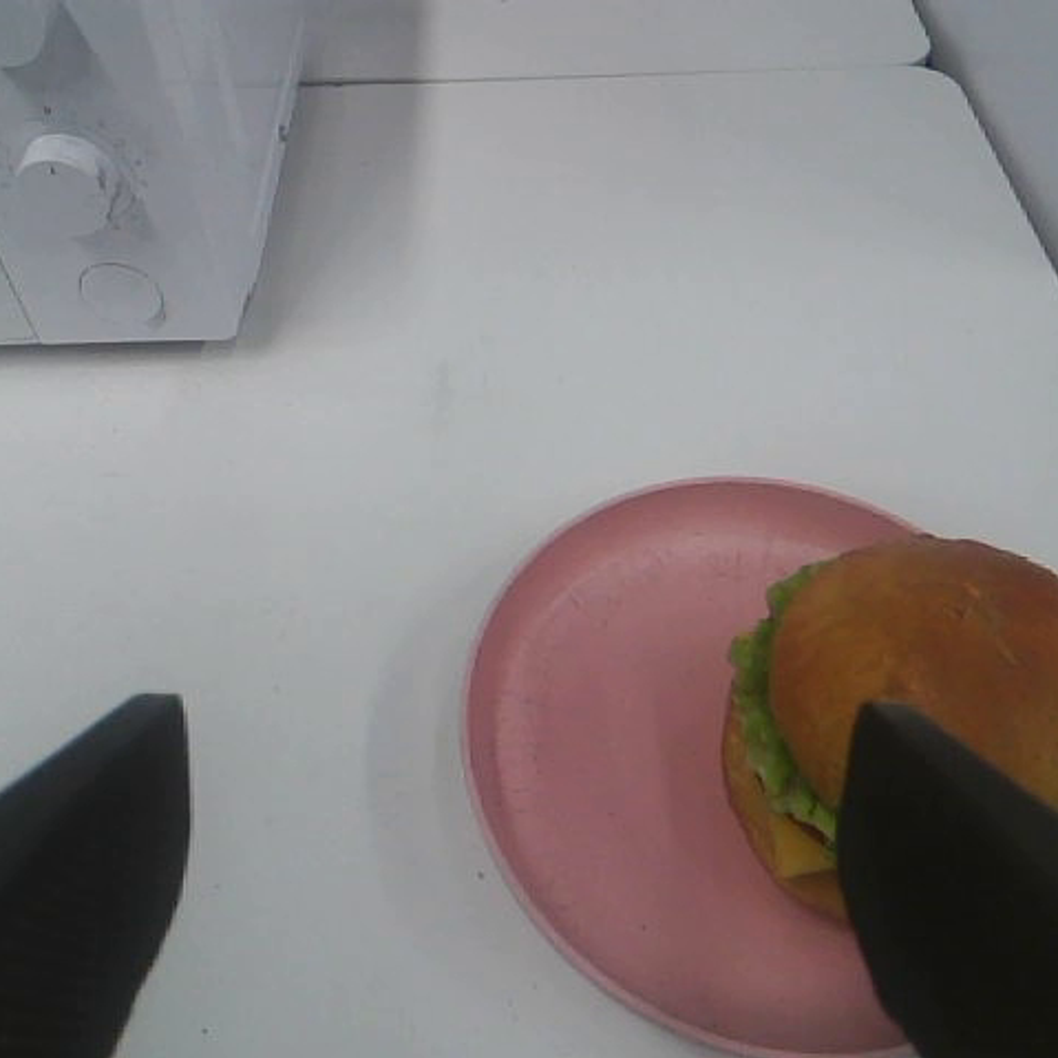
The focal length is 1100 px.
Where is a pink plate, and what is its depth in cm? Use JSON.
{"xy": [599, 674], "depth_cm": 40.1}
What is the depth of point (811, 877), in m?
0.322
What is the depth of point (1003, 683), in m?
0.281
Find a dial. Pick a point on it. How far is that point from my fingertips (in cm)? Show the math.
Where the fingertips would meet: pixel (566, 860), depth ~ 11.6 cm
Dial: pixel (69, 186), depth ~ 42.8 cm
Ahead = object depth - fingertip depth = 42.8 - 11.6 = 31.2 cm
Right of the fingertips ~ -17.8 cm
Down from the fingertips ~ -15.5 cm
Straight-line distance = sqrt(ahead**2 + right**2 + down**2) = sqrt(31.2**2 + (-17.8)**2 + (-15.5)**2) = 39.1 cm
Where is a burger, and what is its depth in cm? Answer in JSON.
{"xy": [957, 630], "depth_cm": 28.8}
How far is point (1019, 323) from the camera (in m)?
0.525
